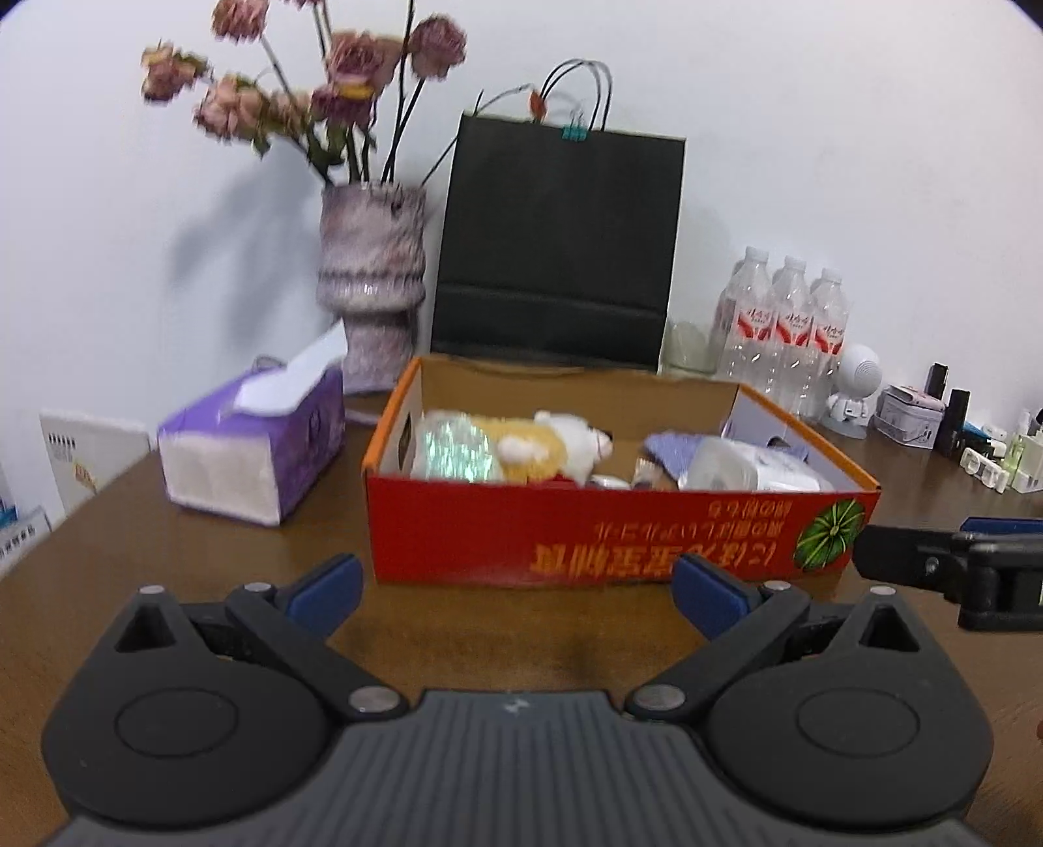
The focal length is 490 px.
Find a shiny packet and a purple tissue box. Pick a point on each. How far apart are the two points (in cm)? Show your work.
Shiny packet: at (454, 450), depth ≈ 26.5 cm
Purple tissue box: at (255, 450), depth ≈ 26.6 cm
Offset in the image plane ≈ 12.5 cm
Depth offset = 26.6 - 26.5 = 0.1 cm
Total distance = √(offset in the image plane² + depth offset²) = √(12.5² + 0.1²) = 12.5 cm
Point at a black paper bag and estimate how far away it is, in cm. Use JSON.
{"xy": [555, 242], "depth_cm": 49.0}
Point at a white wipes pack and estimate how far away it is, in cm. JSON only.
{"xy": [750, 466], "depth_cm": 25.8}
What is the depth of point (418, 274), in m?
0.54
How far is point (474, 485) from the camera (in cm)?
23.0
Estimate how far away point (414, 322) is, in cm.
60.4
